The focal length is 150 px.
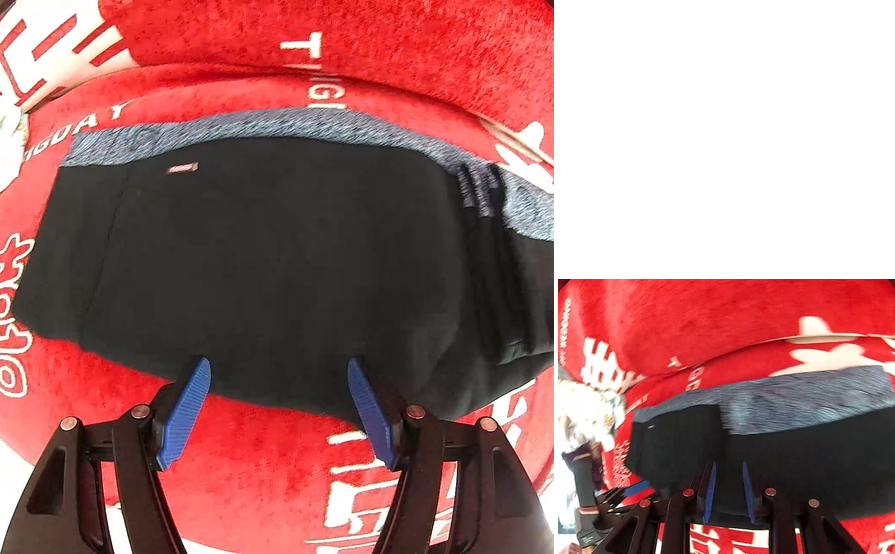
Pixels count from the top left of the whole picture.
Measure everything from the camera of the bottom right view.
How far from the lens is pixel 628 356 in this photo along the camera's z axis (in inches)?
10.99

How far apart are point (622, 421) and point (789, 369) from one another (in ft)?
1.886

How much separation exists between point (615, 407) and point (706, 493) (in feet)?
1.916

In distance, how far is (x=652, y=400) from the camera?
1.221ft

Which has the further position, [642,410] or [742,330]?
[642,410]

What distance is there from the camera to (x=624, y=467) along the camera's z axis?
1.256ft

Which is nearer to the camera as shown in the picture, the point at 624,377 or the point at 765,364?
the point at 765,364

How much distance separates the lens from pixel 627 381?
1.340ft

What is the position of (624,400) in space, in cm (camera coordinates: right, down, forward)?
(-41.0, -7.3, 48.5)

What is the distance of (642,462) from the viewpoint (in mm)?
301

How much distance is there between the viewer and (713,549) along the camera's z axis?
162 millimetres

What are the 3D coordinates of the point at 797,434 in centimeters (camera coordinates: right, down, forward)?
(7.1, 1.7, 13.4)

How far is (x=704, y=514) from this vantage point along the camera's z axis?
63 mm

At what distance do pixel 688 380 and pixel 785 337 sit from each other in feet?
0.705

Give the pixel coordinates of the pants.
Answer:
(814, 462)

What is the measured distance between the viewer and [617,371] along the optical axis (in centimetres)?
34.4

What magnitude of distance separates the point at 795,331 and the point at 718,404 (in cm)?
15.7

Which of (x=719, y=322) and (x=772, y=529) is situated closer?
(x=772, y=529)
